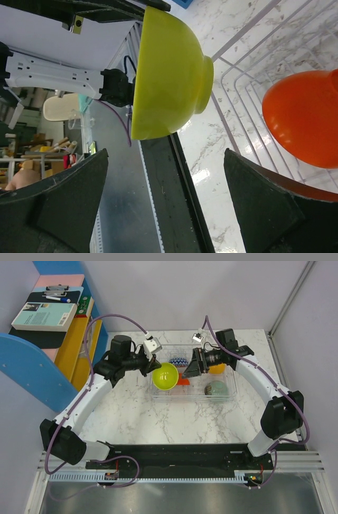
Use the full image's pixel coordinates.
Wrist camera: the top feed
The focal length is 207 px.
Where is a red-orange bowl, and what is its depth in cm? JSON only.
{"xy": [303, 118], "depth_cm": 19.0}
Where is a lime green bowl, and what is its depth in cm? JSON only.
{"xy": [166, 73], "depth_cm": 13.7}
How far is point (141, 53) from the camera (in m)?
0.13
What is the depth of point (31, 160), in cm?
324.6
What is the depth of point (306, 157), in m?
0.20
